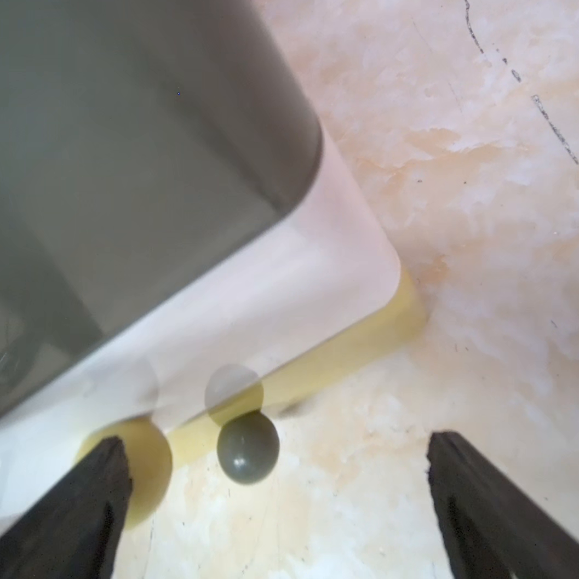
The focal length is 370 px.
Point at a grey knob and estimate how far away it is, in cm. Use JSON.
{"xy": [247, 457], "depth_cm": 15.9}
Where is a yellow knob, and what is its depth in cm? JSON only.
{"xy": [148, 464], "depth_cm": 10.7}
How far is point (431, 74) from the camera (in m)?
0.224
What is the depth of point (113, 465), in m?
0.091
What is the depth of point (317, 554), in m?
0.175
